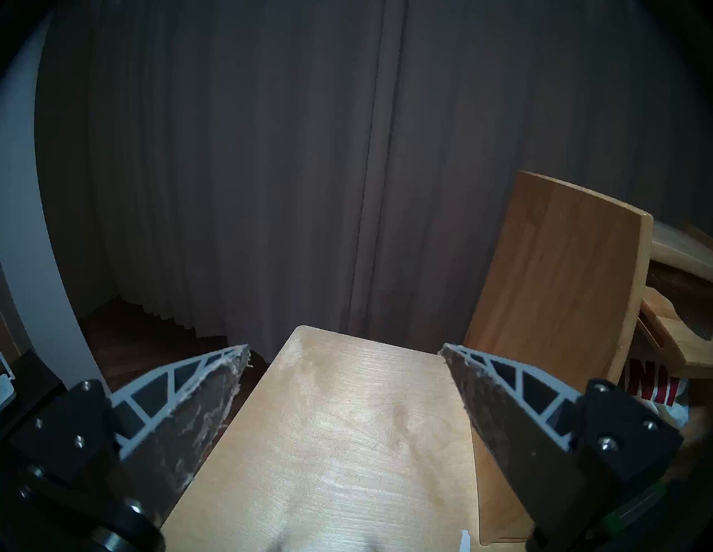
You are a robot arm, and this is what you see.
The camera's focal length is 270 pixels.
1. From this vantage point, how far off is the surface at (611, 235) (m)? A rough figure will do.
0.19 meters
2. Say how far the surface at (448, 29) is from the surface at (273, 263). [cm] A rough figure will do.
112 centimeters
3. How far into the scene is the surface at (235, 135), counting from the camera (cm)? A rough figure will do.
102 centimeters
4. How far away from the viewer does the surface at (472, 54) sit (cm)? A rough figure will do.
76 centimeters
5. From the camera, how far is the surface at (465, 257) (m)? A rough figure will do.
1.04 meters
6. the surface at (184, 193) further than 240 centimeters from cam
no
